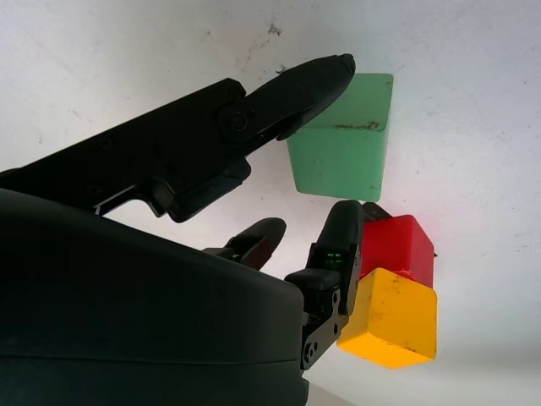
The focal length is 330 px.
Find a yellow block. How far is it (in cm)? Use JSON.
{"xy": [390, 330], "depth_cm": 20.1}
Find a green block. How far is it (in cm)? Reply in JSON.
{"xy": [336, 152], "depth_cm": 16.3}
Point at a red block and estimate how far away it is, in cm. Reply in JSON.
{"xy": [397, 245], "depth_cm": 23.6}
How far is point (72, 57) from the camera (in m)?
0.239
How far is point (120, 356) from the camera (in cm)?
5.5
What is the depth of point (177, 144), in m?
0.081
